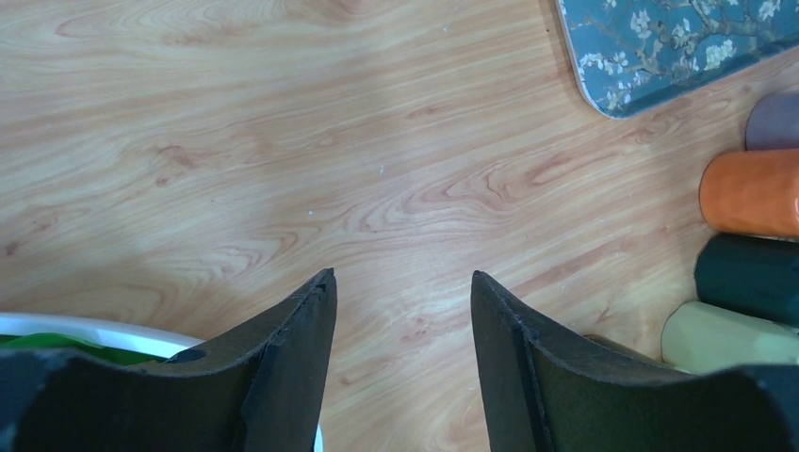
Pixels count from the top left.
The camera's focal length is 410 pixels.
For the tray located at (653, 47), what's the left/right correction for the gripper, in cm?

23.6cm to the right

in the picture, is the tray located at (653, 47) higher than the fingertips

yes

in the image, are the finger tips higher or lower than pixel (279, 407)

higher

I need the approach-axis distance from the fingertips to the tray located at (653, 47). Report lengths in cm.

29.8cm

